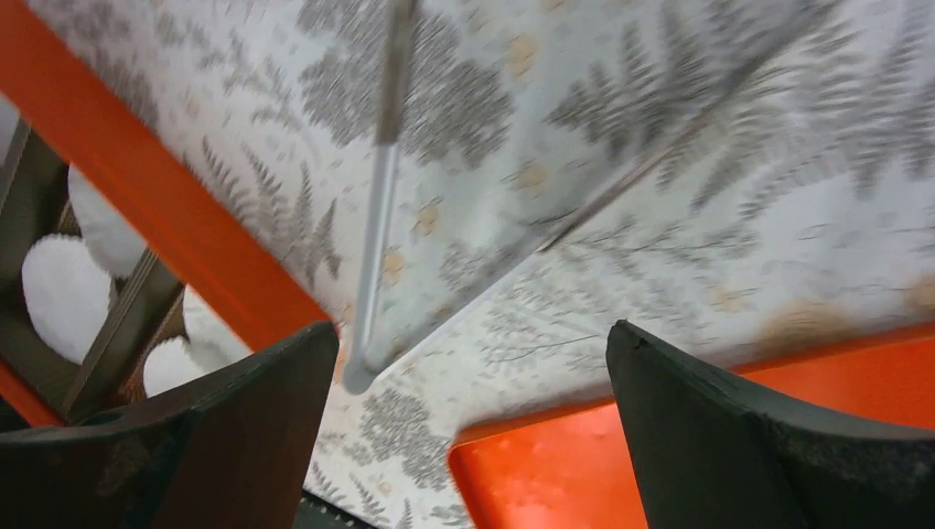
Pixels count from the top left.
Question: Estimate the distance from the fingertips to the white fluted paper liner at (66, 281). [millimetres] Format: JSON
Answer: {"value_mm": 353}

Question: Lateral offset, tool tip to the tray at (540, 465) in millimetres? Format: JSON Use signs: + is left.
Answer: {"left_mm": -42}

